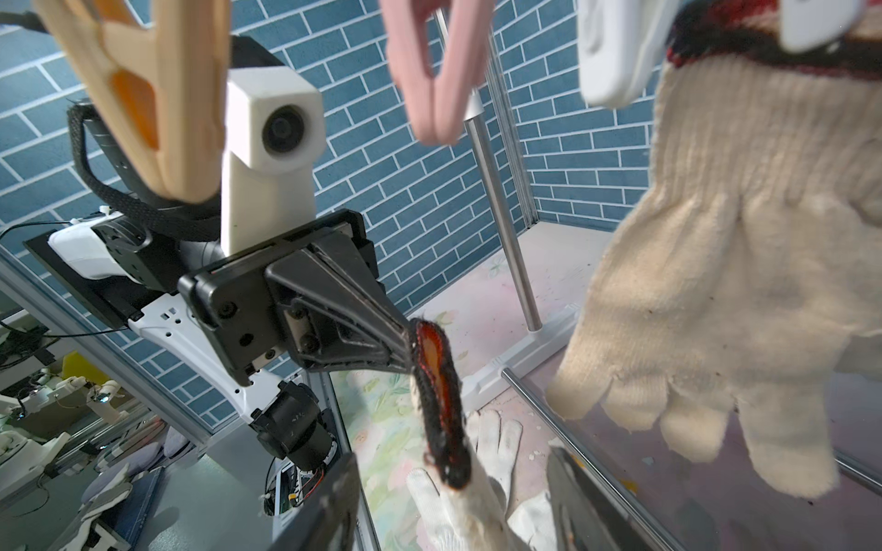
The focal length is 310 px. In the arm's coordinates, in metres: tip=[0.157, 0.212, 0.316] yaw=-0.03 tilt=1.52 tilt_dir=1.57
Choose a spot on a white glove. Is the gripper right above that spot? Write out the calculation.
White glove: pixel (497, 452)
Spot straight below the gripper: below the image
Error right in the image ≈ -0.044 m
Error up in the image ≈ 0.201 m
Image right, in the arm's axes = (cos(yaw), sin(yaw)) = (cos(-0.03), sin(-0.03)) = (1.000, -0.030)
Image up, in the arm's axes = (-sin(yaw), cos(yaw)) = (0.030, 1.000)
Move = error right × image right + error up × image up = -0.044 × (1.000, -0.030) + 0.201 × (0.030, 1.000) = (-0.038, 0.202) m
Target = tip + move = (0.157, 0.212) + (-0.038, 0.202) = (0.119, 0.414) m
Length of the move = √((-0.038)² + 0.202²) = 0.206 m
Lined up (within 0.02 m)? 0.206 ≥ 0.02, so no
